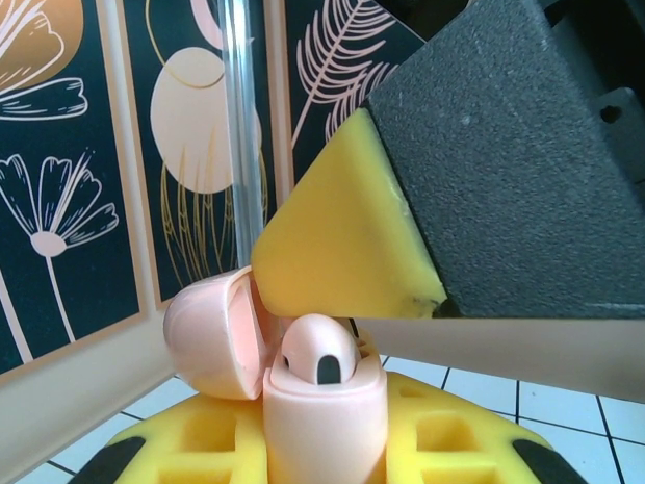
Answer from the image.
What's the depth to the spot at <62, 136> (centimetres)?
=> Roughly 51.0 centimetres
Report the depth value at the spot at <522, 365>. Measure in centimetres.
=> Roughly 67.6 centimetres
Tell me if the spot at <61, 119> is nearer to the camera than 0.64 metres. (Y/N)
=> Y
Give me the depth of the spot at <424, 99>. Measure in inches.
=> Roughly 2.4 inches
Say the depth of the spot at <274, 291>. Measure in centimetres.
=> Roughly 7.9 centimetres
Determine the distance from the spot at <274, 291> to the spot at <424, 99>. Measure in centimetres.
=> Roughly 4.4 centimetres
